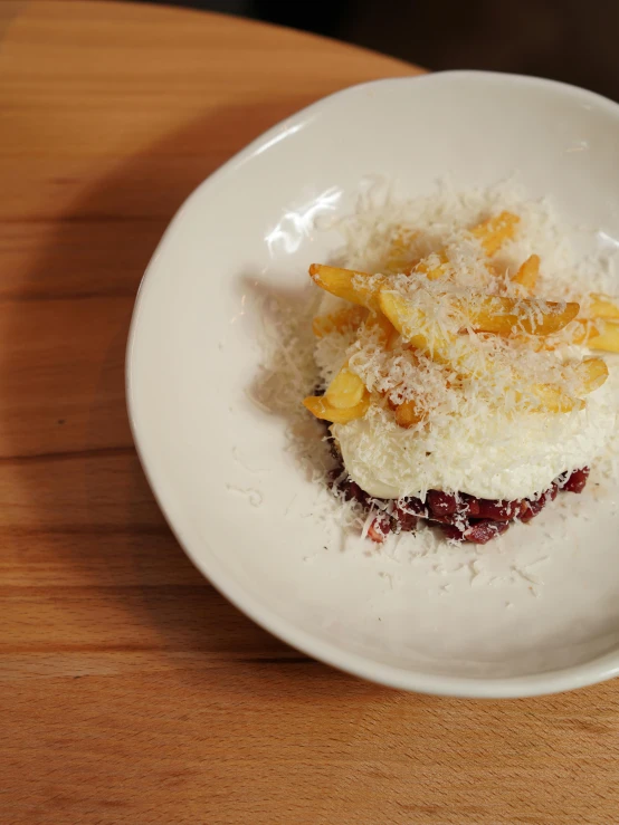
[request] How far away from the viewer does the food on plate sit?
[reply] 43.9 cm
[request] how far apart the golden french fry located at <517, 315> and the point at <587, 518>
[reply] 8.9 cm
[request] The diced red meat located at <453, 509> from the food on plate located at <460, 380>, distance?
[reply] 5.0 cm
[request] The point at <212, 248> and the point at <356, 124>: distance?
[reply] 9.2 cm
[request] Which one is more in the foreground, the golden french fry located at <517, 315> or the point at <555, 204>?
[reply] the golden french fry located at <517, 315>
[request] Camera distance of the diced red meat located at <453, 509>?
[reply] 44.6 cm
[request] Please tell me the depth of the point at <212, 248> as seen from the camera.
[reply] 49.0 cm
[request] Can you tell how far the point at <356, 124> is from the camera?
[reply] 52.0 cm
